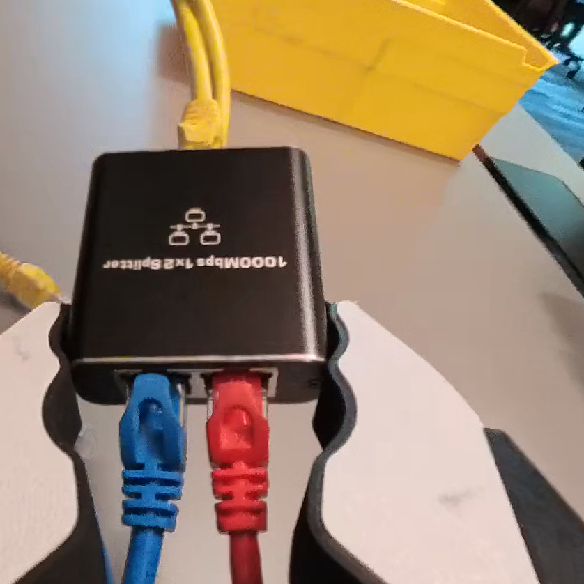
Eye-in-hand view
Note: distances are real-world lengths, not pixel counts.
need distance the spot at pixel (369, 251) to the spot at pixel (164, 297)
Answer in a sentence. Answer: My estimate is 11.2 inches.
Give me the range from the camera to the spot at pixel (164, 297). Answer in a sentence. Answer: That's 4.3 inches.
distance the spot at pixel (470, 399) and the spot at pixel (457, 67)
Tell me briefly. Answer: Around 11.8 inches, point to point.
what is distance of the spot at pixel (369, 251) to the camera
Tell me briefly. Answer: 15.2 inches, roughly.
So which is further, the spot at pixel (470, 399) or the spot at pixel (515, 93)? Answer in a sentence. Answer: The more distant is the spot at pixel (515, 93).
